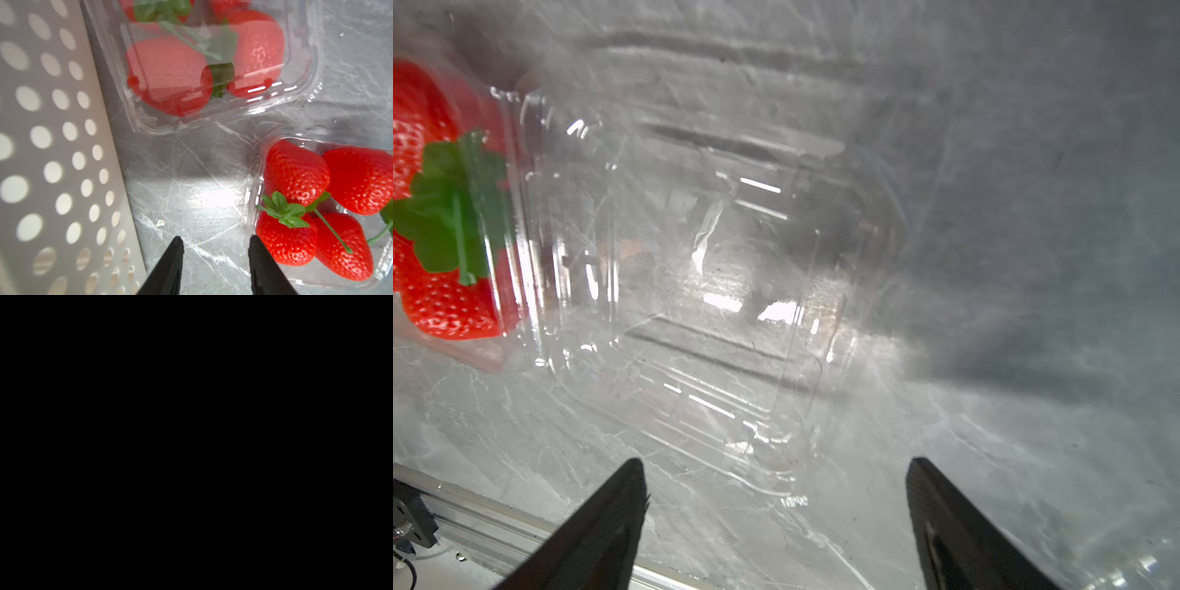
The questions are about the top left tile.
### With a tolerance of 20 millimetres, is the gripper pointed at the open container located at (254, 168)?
no

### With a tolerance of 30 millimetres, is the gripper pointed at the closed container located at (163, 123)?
no

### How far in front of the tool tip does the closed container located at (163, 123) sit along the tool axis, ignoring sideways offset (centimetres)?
approx. 5.4 centimetres

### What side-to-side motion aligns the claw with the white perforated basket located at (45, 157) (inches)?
left by 3.0 inches

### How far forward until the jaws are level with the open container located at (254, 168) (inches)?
approx. 1.8 inches

